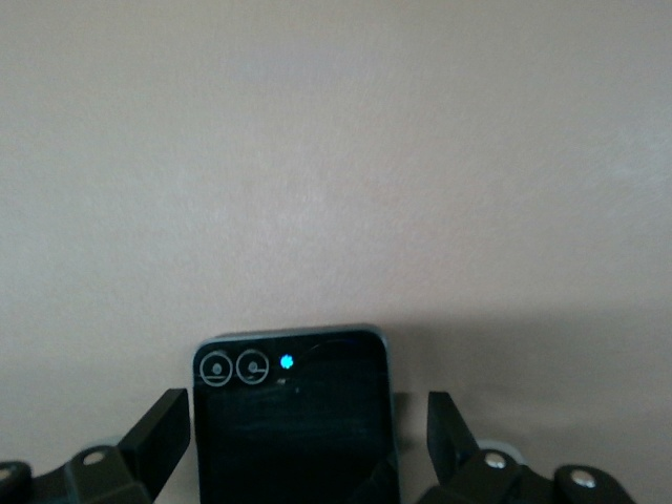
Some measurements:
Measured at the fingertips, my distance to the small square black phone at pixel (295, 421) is 25 mm.
